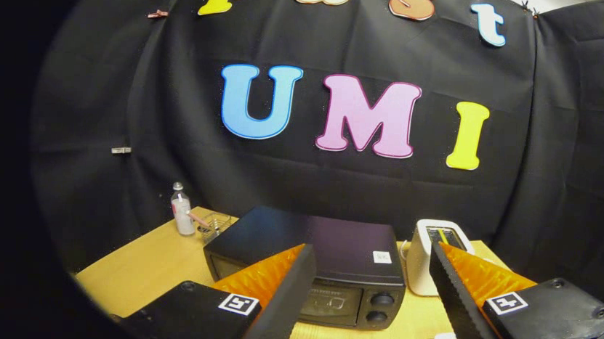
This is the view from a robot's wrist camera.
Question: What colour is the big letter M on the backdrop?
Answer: Pink

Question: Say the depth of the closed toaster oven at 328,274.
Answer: 33.4 cm

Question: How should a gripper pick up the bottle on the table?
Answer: Grip it gently around the middle of its body and keep it upright so it doesn't tip over.

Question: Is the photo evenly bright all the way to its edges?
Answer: No, the left side and lower left corner fade into deep shadow, while the middle is well lit.

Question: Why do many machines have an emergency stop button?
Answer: It lets someone shut the machine down quickly if something goes wrong.

